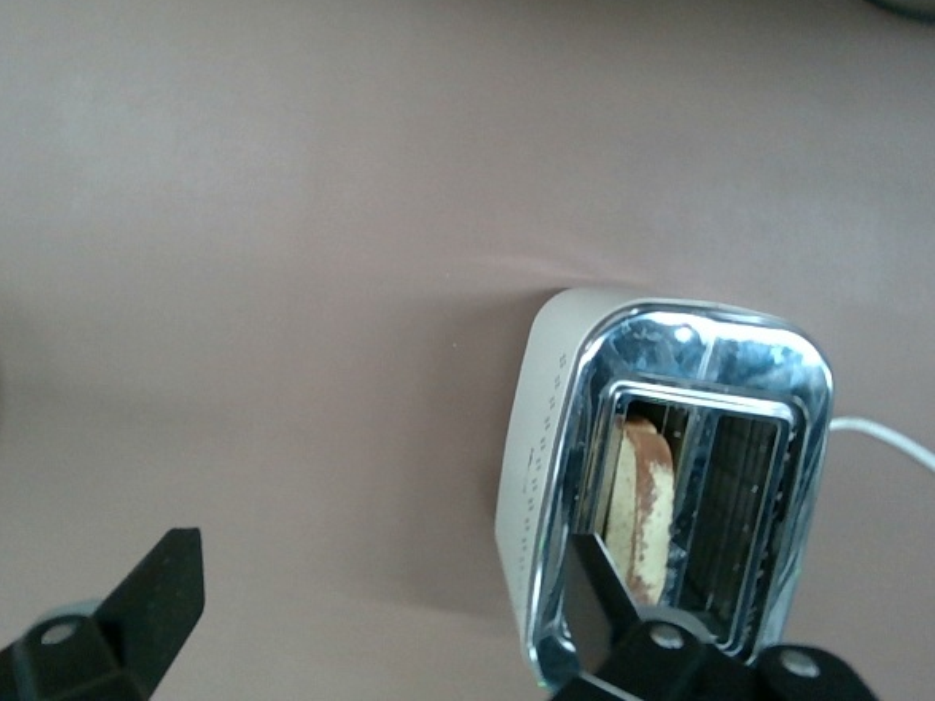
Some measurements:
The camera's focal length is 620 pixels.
- The bread seen at [640, 517] is to the right of the end effector, true? (yes/no)
= Yes.
- How far does the hand need to go straight ahead to be even with the bread seen at [640, 517]? Report lengths in cm.
= 14.3
